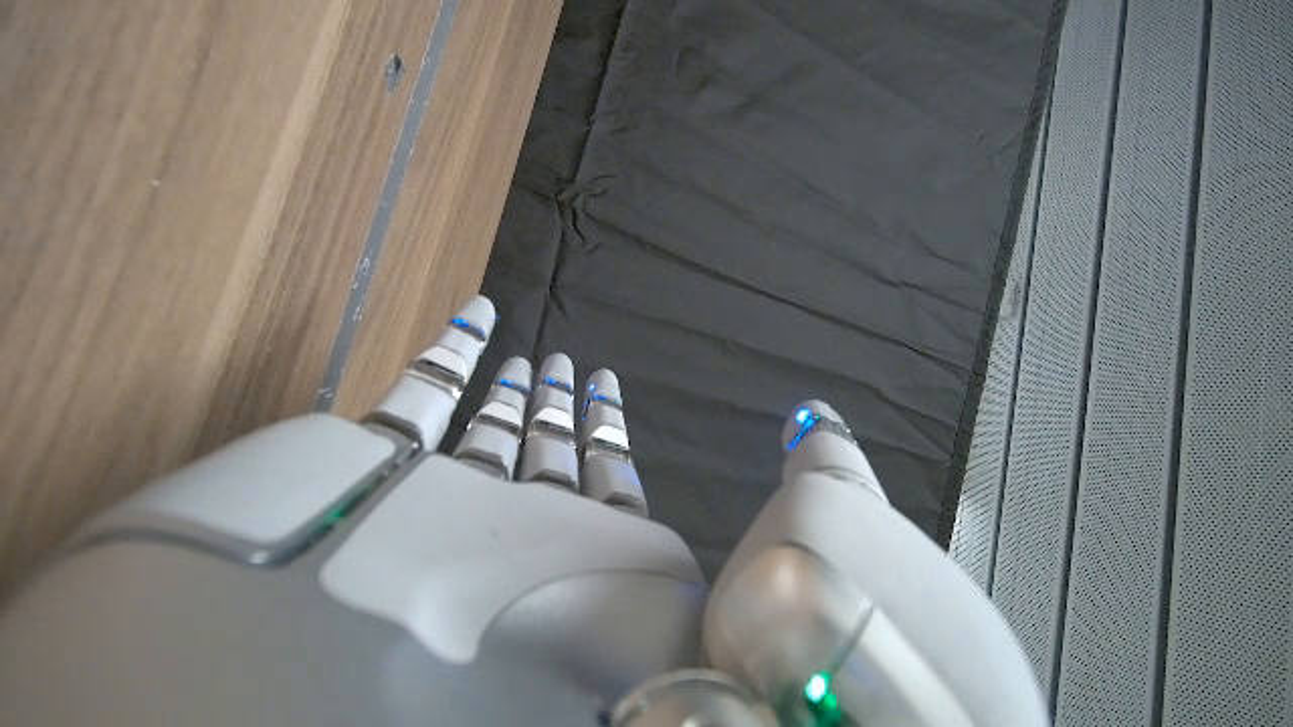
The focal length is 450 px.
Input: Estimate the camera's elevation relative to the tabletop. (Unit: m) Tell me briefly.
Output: It's 0.110 metres up.
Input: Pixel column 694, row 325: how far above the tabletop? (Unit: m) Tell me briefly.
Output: It's 0.278 metres up.
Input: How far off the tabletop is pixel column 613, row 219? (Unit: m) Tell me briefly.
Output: It's 0.123 metres up.
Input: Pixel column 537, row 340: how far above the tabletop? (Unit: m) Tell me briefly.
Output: Its height is 0.067 metres.
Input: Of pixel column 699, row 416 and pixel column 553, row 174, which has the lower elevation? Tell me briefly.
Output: It's pixel column 553, row 174.
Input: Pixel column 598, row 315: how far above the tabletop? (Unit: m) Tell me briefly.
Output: Its height is 0.137 metres.
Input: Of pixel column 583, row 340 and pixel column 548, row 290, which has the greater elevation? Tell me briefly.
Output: Pixel column 583, row 340 is higher.
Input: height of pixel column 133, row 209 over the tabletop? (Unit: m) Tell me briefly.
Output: It's 0.000 metres up.
